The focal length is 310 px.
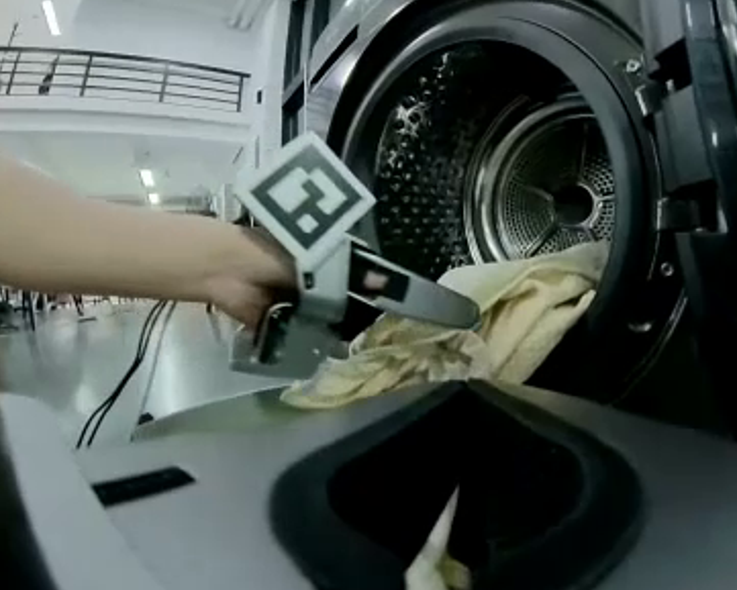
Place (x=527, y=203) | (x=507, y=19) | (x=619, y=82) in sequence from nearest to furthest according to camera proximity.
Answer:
(x=619, y=82) < (x=507, y=19) < (x=527, y=203)

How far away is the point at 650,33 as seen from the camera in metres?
0.072

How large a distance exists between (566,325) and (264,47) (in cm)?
537.3

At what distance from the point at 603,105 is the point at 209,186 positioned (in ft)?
18.512

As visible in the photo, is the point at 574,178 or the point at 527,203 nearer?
the point at 574,178

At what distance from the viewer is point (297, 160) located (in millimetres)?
190

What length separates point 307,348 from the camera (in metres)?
0.229

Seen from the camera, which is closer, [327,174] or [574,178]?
[327,174]

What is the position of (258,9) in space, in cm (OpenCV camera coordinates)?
(-217.3, -440.9, 381.8)

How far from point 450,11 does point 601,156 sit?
0.473 metres

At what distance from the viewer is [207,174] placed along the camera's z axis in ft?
15.601

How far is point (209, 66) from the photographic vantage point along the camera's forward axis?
13.380ft

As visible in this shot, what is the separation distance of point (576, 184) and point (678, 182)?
565 mm

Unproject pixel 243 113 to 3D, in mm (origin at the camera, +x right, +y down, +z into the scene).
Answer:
(-2115, -2701, 4394)

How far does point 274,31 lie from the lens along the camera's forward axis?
3.546m

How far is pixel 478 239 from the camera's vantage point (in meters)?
0.702

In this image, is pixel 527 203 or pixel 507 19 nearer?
pixel 507 19

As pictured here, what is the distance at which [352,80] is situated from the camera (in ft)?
1.200

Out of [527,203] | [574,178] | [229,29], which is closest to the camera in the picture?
[574,178]

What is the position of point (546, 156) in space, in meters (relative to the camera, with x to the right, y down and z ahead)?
(0.401, -0.316, 0.576)

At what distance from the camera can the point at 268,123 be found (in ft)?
12.308

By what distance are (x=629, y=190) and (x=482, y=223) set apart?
0.582m

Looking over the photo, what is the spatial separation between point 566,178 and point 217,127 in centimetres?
515.4
